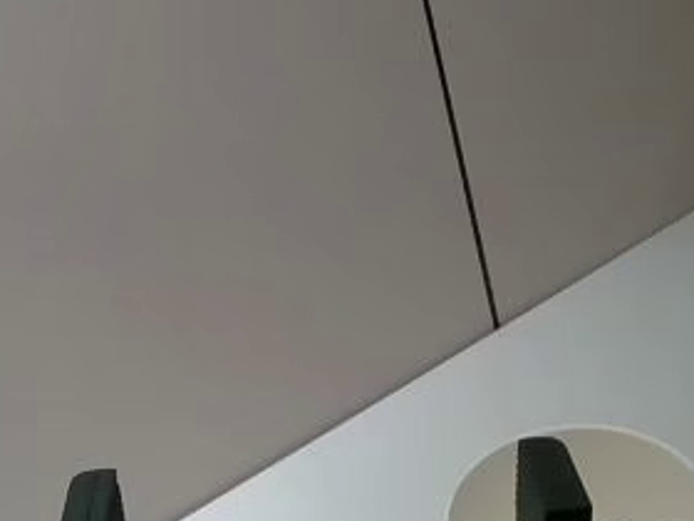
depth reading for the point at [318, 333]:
58.2 cm.
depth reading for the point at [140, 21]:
47.3 cm.
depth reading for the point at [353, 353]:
60.0 cm.
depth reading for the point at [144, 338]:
52.3 cm.
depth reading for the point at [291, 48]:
52.1 cm.
